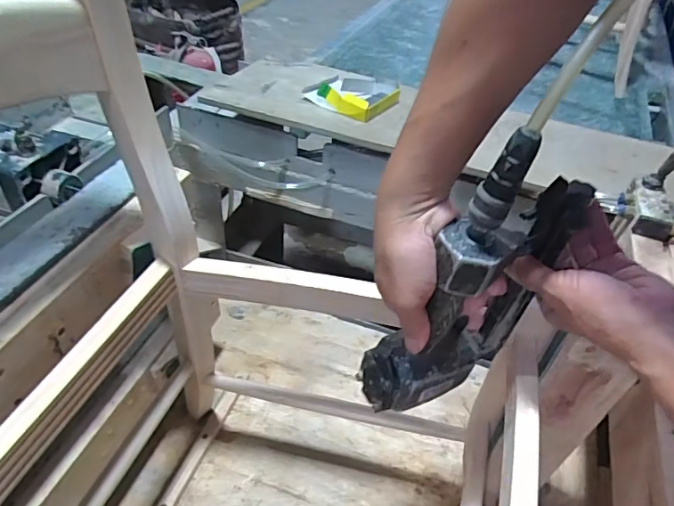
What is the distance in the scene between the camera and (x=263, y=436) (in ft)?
2.818

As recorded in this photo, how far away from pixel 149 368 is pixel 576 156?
0.771 meters

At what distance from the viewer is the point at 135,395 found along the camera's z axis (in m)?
0.716

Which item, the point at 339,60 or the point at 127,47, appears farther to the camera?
the point at 339,60

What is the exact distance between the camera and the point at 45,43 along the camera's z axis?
390 millimetres

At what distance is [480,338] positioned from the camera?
0.506m

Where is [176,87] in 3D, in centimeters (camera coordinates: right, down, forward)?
(-36.1, -37.3, 113.8)

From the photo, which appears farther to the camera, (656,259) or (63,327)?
(656,259)

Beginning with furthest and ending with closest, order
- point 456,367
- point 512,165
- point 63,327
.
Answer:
1. point 63,327
2. point 456,367
3. point 512,165

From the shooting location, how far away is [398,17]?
1.544 m

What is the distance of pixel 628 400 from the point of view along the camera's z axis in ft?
1.621

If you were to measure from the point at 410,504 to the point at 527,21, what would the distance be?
737 millimetres

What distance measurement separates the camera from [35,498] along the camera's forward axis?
1.910 feet

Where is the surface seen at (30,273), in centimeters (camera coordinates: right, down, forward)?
(-30.6, 2.1, 51.0)

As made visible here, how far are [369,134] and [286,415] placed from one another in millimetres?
508

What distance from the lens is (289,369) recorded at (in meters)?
0.958

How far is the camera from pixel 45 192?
0.690 meters

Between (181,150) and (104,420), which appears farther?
(181,150)

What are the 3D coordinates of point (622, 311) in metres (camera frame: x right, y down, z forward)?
(0.206, 0.042, 0.350)

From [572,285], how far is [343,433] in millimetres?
602

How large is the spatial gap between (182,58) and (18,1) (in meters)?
1.295

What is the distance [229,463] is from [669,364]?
0.688m

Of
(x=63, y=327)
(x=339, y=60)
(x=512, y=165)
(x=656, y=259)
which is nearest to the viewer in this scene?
(x=512, y=165)
